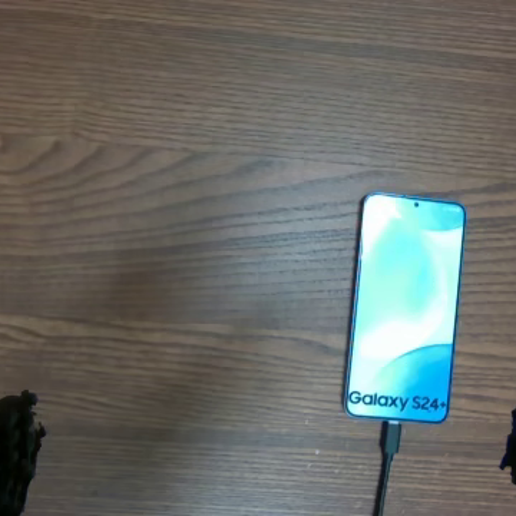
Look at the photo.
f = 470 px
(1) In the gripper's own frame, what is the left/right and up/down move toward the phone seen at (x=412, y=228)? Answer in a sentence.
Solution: In the tool frame, pointing the fingers straight at the phone seen at (x=412, y=228) calls for a shift of 108 millimeters right and 53 millimeters down.
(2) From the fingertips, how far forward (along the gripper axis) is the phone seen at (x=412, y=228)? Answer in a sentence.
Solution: The along-axis distance from the fingertips to the phone seen at (x=412, y=228) works out to 234 millimeters.
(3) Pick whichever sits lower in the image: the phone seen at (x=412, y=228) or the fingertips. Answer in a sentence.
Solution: The fingertips are lower in the image.
